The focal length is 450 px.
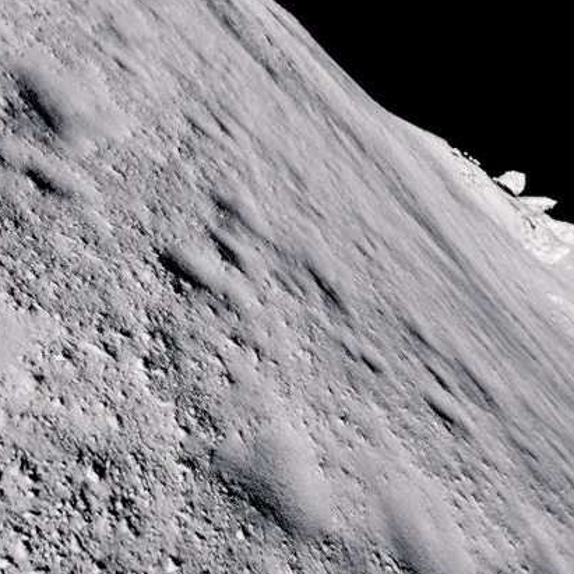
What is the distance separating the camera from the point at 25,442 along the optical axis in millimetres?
2162

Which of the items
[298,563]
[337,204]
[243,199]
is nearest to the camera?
[298,563]

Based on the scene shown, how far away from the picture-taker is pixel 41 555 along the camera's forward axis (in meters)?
1.86

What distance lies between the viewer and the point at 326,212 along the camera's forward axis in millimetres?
9478

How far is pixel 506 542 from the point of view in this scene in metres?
4.75

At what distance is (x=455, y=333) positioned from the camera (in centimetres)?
1014

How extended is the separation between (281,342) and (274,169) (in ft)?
17.2

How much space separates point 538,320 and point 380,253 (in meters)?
22.5

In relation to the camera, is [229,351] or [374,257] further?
[374,257]

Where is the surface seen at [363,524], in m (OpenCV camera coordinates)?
(0.60, 1.86, 3.40)

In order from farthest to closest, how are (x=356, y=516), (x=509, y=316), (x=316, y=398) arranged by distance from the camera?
(x=509, y=316)
(x=316, y=398)
(x=356, y=516)

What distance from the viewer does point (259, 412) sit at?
3525 millimetres

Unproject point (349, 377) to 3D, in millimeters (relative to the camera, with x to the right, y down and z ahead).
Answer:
(710, 1042, 5048)

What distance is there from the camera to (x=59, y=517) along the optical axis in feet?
6.61

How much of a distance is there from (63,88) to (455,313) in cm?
992

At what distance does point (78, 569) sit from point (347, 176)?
12773 millimetres

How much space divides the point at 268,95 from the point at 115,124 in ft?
27.7

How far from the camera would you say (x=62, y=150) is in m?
4.36

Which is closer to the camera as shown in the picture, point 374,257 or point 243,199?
point 243,199

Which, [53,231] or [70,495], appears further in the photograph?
[53,231]

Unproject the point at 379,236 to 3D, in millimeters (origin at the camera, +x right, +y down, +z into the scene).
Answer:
(2331, -1249, 11552)

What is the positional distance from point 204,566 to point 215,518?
0.94ft

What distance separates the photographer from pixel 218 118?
28.4ft
